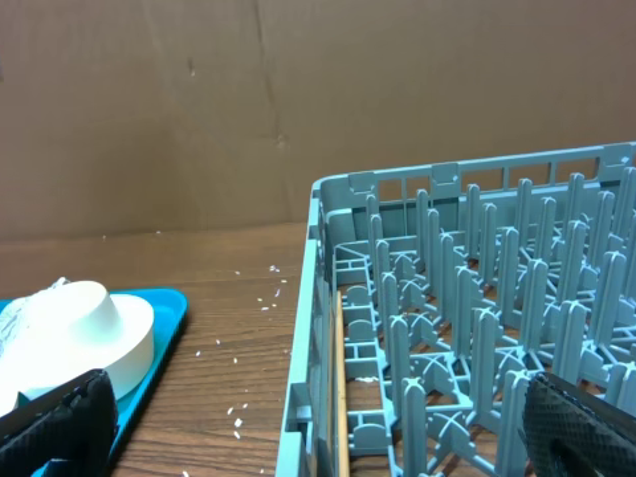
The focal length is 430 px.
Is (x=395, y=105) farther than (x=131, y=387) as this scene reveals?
Yes

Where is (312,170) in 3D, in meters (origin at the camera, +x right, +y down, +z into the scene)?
(-0.008, -0.096, 0.607)

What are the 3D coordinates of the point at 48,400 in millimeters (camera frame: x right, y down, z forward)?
(-48, 29, 76)

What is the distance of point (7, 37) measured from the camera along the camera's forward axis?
0.58m

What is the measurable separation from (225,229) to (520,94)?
442 mm

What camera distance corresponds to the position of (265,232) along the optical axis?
2.051 ft

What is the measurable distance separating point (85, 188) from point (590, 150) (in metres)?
0.69

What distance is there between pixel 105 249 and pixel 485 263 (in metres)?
0.54

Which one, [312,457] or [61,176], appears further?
[61,176]

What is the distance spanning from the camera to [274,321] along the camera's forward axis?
0.43m

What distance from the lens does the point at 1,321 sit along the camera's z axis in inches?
15.89

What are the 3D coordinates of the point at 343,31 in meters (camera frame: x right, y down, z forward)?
(0.032, -0.253, 0.522)

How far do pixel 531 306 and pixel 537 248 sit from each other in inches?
4.89

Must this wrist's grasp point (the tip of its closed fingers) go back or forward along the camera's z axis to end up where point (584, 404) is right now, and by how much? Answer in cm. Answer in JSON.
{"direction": "back", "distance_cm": 1.9}

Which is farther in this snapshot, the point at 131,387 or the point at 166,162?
the point at 166,162

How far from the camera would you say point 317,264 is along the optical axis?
322 millimetres

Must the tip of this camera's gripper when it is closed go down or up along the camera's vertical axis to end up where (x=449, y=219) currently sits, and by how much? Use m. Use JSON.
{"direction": "up", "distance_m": 0.057}

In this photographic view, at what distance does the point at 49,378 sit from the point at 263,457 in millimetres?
167

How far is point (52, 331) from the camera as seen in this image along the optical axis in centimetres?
32.0

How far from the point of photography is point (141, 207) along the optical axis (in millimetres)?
673

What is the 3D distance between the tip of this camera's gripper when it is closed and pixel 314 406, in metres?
0.12

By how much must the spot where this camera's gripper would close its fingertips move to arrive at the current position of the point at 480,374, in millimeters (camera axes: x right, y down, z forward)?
(101, 50, 172)

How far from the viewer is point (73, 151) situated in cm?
64.6

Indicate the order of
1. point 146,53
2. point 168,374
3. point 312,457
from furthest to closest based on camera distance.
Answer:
point 146,53 > point 168,374 > point 312,457

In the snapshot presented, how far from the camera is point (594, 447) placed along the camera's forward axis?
0.07m

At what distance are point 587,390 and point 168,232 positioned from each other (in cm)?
57.9

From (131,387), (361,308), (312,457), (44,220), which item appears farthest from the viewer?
(44,220)
